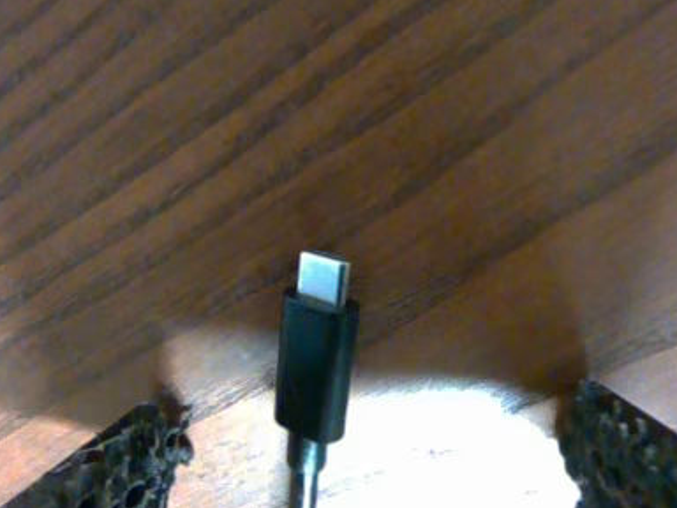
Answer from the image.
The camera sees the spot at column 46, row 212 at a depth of eighty-seven millimetres.
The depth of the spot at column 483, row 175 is eighty-one millimetres.
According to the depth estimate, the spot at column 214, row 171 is eighty-three millimetres from the camera.
